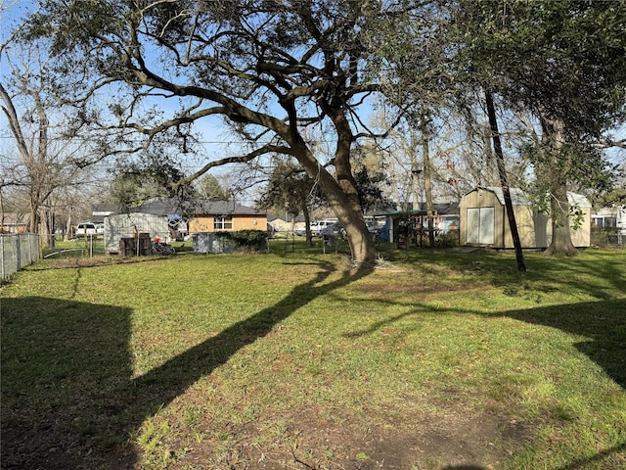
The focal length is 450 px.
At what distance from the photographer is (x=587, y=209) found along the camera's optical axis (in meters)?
22.9

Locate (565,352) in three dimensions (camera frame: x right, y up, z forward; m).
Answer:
(2.85, -1.33, 5.03)

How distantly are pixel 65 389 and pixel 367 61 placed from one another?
5.98 m

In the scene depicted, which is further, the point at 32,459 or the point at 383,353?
the point at 383,353

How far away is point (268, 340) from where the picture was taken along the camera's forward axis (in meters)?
5.70

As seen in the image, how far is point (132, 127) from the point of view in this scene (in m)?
12.1

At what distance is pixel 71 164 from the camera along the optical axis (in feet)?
39.4

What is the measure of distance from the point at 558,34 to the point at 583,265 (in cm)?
1215

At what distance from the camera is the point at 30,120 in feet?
35.2

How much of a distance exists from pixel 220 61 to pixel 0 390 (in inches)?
368

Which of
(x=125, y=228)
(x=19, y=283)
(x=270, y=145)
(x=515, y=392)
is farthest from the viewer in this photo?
(x=125, y=228)

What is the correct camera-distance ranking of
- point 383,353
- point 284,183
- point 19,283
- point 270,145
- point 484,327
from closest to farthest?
1. point 383,353
2. point 484,327
3. point 19,283
4. point 270,145
5. point 284,183

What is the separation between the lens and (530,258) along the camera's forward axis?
17484 millimetres

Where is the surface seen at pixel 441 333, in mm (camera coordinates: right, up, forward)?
(1727, -1320, 5984)

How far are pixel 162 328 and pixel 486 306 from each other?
5.41m

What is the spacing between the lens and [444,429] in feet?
10.6

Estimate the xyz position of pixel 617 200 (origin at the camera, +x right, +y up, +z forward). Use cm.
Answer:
(309, 35, 452)

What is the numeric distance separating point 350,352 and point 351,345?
0.30 meters

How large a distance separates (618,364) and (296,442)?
3558 mm

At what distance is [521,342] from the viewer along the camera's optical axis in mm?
5480

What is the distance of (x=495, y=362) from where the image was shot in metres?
4.73

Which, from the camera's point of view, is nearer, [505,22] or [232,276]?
[505,22]

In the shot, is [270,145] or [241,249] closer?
[270,145]
